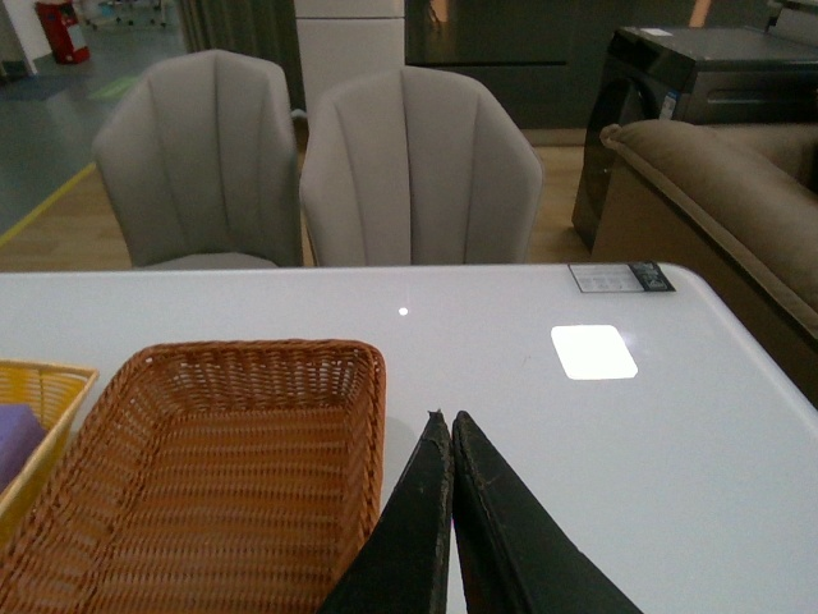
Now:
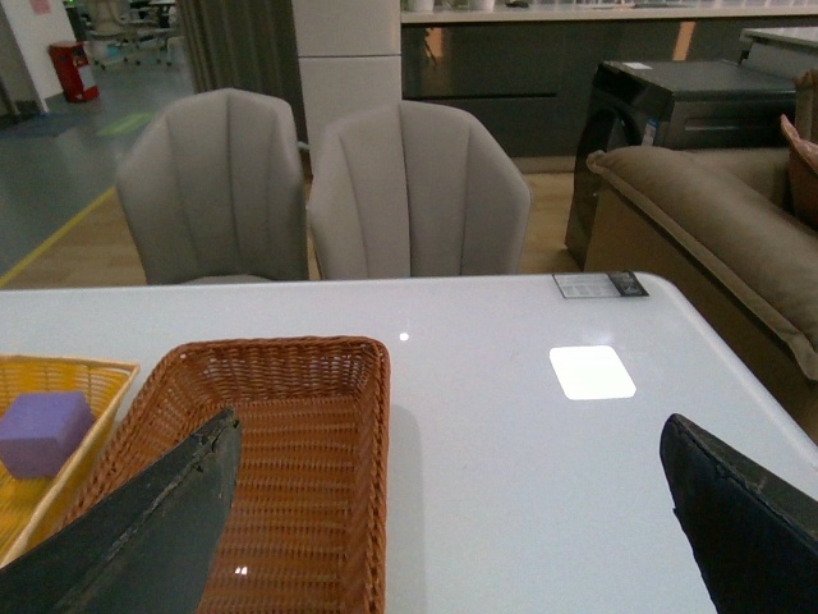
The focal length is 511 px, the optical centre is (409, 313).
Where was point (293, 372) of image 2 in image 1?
[275, 380]
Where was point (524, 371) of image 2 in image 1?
[537, 377]
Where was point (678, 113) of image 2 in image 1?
[700, 84]
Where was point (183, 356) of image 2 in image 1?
[149, 360]
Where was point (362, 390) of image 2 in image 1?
[354, 402]
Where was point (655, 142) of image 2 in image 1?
[674, 116]
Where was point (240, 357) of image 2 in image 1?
[215, 362]
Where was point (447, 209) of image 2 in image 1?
[453, 187]
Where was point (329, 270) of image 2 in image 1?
[322, 251]
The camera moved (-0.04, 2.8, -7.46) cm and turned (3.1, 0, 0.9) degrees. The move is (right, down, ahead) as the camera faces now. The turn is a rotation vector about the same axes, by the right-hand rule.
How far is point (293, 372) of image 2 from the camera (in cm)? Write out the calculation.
In image 1: (275, 380)
Lens distortion: small
With the camera's turn undone = (275, 380) rotated by (-3.1, 0, -0.9) degrees = (275, 410)
Parallax in y = 410 - 372 = 38 px
Pixels from centre = 410 - 313 = 97 px
Depth = (focal length * move down - pixels from centre * move ahead) / parallax = (511 * 2.8 - 97 * (-7.46)) / 38 = (1430.8 - (-723.62)) / 38 = 2154.42 / 38 = 56.7 cm
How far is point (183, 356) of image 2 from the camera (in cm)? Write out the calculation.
In image 1: (149, 360)
Lens distortion: small
With the camera's turn undone = (149, 360) rotated by (-3.1, 0, -0.9) degrees = (148, 392)
Parallax in y = 392 - 356 = 36 px
Pixels from centre = 392 - 313 = 79 px
Depth = (focal length * move down - pixels from centre * move ahead) / parallax = (511 * 2.8 - 79 * (-7.46)) / 36 = (1430.8 - (-589.34)) / 36 = 2020.14 / 36 = 56.1 cm
